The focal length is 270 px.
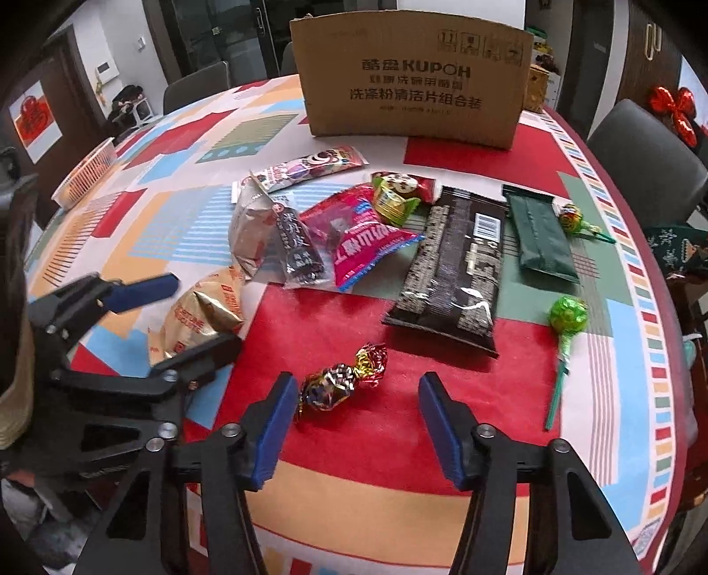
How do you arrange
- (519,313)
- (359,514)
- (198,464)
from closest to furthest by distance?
1. (198,464)
2. (359,514)
3. (519,313)

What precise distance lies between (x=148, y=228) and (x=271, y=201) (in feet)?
0.663

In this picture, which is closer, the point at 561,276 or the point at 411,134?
the point at 561,276

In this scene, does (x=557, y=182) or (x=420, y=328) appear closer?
(x=420, y=328)

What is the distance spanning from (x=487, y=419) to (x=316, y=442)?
8.5cm

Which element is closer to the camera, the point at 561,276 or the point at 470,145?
the point at 561,276

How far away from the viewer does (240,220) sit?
0.495 feet

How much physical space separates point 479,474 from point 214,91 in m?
1.057

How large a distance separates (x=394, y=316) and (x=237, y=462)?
10.1cm

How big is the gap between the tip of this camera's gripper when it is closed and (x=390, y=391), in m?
0.016

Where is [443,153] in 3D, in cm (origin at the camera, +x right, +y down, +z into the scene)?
(8.5, -15.1, 23.4)

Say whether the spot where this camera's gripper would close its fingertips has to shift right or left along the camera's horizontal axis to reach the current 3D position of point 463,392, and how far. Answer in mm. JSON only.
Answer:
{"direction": "right", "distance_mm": 52}

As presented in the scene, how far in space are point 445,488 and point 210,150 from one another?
444 millimetres

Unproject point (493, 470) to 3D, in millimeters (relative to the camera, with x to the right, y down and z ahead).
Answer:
(36, 44, 56)

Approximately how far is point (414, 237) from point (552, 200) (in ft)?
0.497

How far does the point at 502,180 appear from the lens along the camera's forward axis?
209mm

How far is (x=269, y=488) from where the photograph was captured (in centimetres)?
10.6

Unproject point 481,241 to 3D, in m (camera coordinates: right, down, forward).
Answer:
(0.077, -0.039, 0.154)

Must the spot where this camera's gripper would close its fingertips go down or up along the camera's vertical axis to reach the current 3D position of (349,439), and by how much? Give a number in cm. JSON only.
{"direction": "down", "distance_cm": 2.8}

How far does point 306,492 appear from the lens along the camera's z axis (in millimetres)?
104

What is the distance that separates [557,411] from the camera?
0.365 feet

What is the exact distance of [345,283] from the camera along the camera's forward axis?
0.148 metres

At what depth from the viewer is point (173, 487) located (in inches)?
2.04

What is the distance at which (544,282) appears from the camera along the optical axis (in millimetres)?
153

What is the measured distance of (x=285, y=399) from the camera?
99mm

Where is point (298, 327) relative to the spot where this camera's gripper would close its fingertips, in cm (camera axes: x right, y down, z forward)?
(-3.5, -2.3, 2.3)

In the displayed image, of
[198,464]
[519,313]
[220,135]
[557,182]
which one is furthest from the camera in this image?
[220,135]
